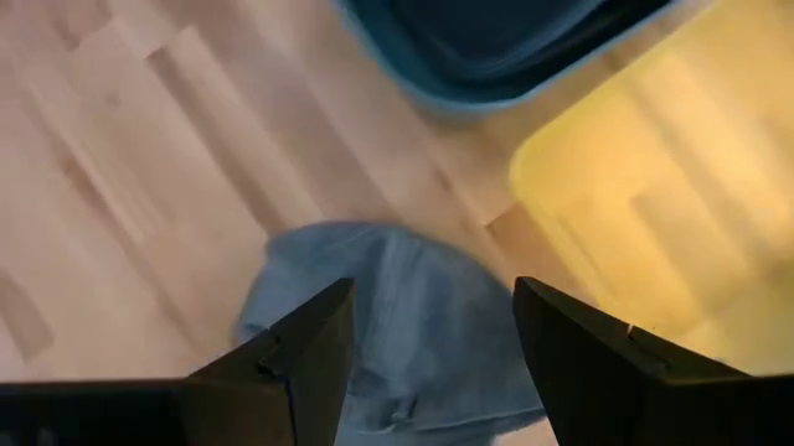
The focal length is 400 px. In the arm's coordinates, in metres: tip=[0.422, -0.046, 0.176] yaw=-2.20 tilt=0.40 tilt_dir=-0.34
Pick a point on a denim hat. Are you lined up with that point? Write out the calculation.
Denim hat: at (442, 390)
Spot straight below the gripper: (447, 257)
Gap right in the image ≈ -0.003 m
Gap up in the image ≈ -0.081 m
Image right, in the arm's axes = (cos(yaw), sin(yaw)) = (cos(-2.20), sin(-2.20)) = (-0.589, -0.808)
Image up, in the arm's axes = (-sin(yaw), cos(yaw)) = (0.808, -0.589)
Move = gap right × image right + gap up × image up = -0.003 × (-0.589, -0.808) + (-0.081) × (0.808, -0.589) = (-0.064, 0.050) m
Target = tip + move = (0.422, -0.046) + (-0.064, 0.050) = (0.358, 0.004) m
Length of the move = √((-0.064)² + 0.050²) = 0.081 m
Lined up (within 0.02 m)? 0.081 ≥ 0.02, so no
